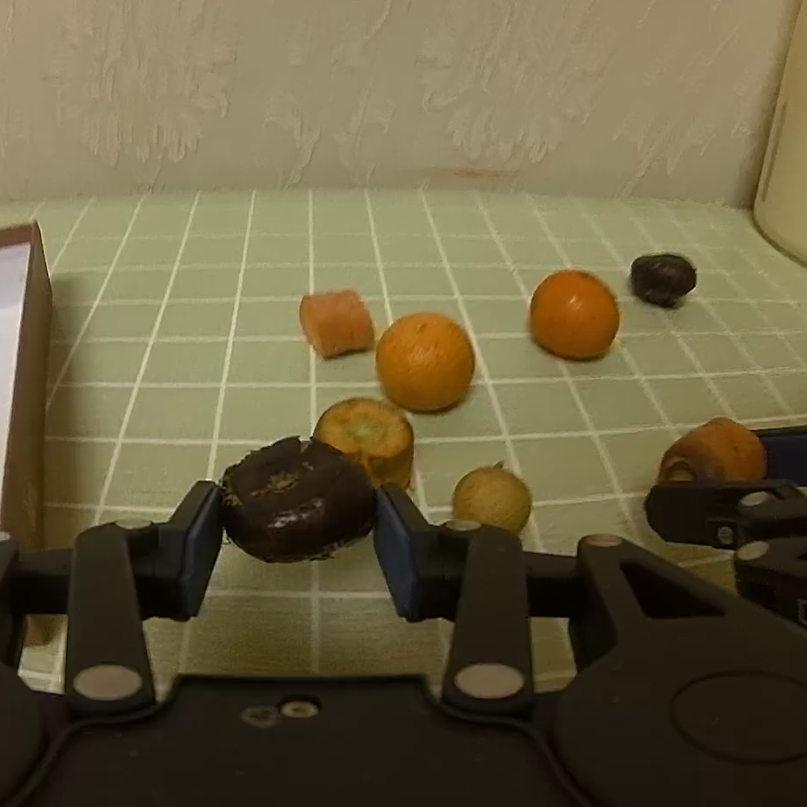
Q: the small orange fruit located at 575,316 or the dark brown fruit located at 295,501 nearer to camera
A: the dark brown fruit
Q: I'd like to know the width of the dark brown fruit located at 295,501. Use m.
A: 0.035 meters
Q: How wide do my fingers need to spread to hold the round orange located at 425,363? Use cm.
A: 3.8 centimeters
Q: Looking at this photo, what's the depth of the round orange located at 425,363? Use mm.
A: 244 millimeters
